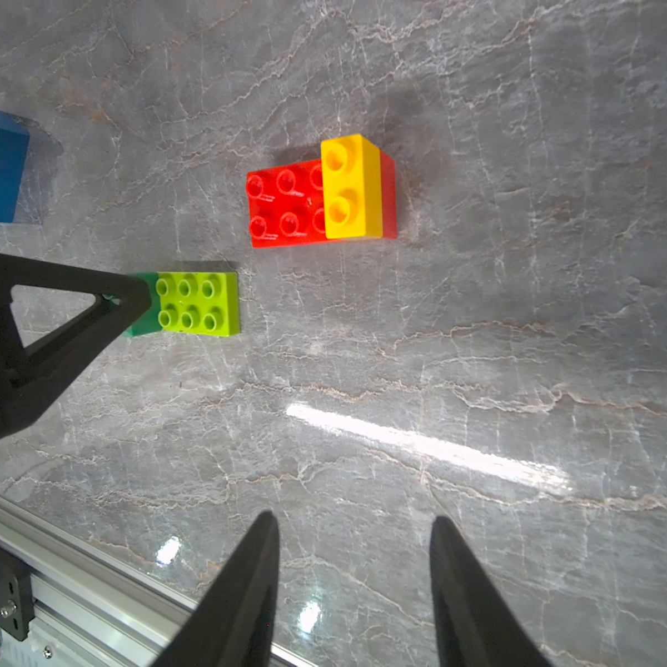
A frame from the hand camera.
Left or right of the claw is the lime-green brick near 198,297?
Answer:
left
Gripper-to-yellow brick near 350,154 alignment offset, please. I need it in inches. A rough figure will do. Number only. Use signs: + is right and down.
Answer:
0, -3
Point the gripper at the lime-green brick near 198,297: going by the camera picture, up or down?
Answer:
up
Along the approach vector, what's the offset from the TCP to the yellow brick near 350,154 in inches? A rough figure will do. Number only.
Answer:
3
